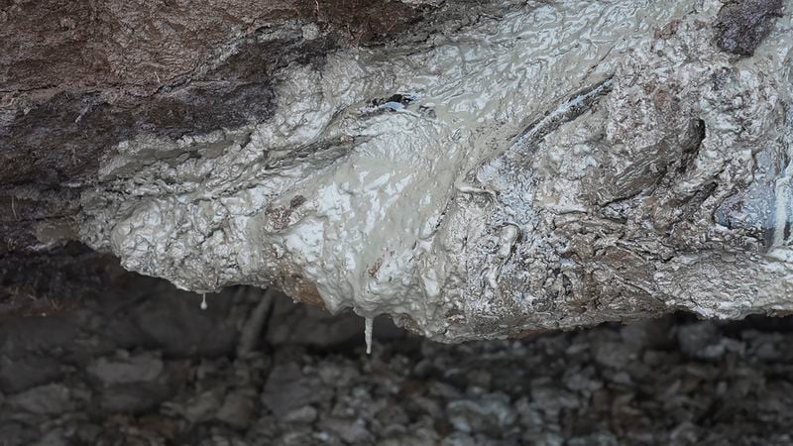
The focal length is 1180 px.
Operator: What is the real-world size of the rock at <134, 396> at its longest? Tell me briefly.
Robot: My estimate is 0.10m.
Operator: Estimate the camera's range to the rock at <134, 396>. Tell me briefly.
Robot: I'd say 1.53m.
